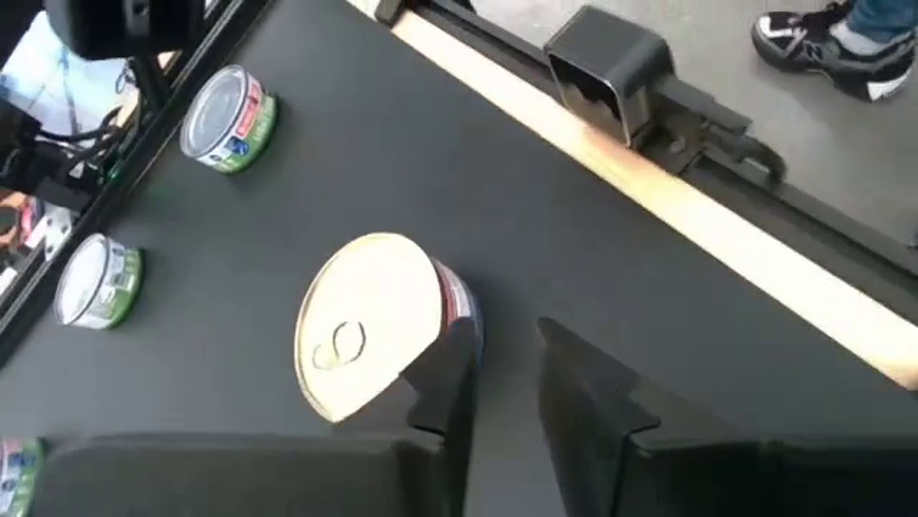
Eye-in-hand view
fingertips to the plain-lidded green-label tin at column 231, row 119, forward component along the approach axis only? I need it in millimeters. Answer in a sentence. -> Measured along the approach axis, the fingertips are short of the plain-lidded green-label tin at column 231, row 119 by 278mm.
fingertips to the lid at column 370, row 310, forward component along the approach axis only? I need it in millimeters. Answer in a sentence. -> Measured along the approach axis, the fingertips are short of the lid at column 370, row 310 by 88mm.
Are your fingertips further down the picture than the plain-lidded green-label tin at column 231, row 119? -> Yes.
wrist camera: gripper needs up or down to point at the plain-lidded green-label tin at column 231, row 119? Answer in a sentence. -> Going by the hand-eye camera, the hand must shift toward the plain-lidded green-label tin at column 231, row 119 up.
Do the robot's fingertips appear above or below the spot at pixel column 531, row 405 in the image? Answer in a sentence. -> The robot's fingertips appear above the spot at pixel column 531, row 405 in the image.
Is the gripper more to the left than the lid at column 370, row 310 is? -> no
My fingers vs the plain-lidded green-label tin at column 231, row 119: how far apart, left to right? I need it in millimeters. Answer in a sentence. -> The TCP must translate sideways to align with the plain-lidded green-label tin at column 231, row 119, by 191mm to the left.
